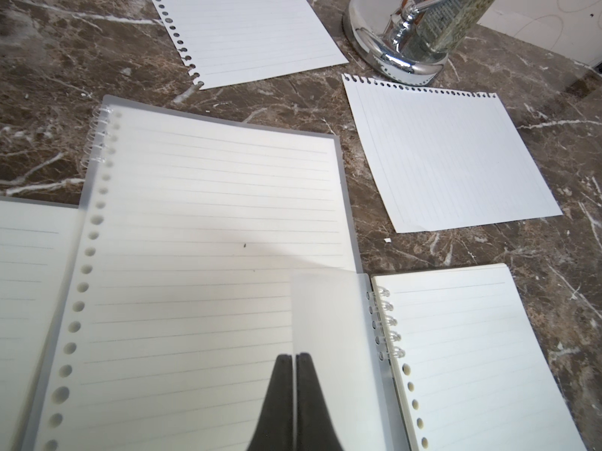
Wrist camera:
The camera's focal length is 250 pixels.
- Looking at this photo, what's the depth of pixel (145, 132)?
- 18.0 cm
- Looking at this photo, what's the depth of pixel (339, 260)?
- 19.4 cm
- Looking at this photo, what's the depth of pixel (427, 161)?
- 27.4 cm
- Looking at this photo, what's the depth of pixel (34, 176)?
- 15.3 cm
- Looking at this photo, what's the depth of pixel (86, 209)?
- 15.1 cm
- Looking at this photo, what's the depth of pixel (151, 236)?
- 15.7 cm
